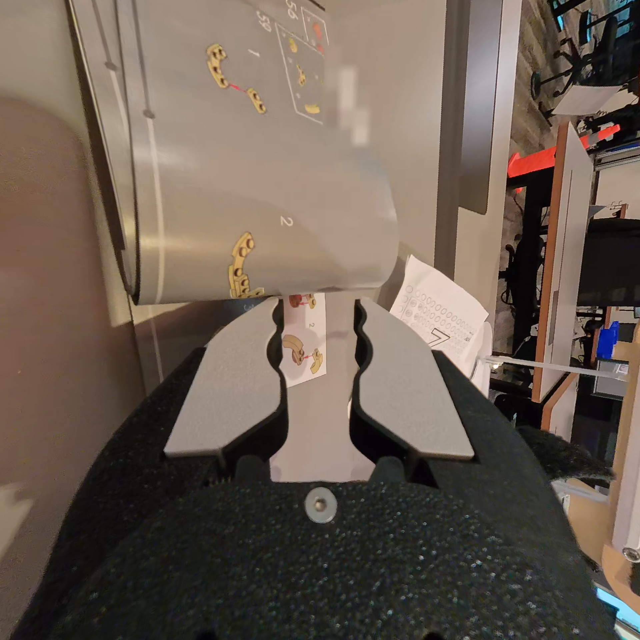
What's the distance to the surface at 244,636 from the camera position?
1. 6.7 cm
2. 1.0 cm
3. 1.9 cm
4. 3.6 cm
4

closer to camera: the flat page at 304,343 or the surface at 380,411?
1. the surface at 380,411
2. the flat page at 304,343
1

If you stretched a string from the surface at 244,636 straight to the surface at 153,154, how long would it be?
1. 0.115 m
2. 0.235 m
1

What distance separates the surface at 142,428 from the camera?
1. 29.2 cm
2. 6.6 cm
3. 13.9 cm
2

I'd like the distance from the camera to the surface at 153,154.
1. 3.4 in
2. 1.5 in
1

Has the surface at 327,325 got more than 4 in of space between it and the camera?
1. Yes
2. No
1

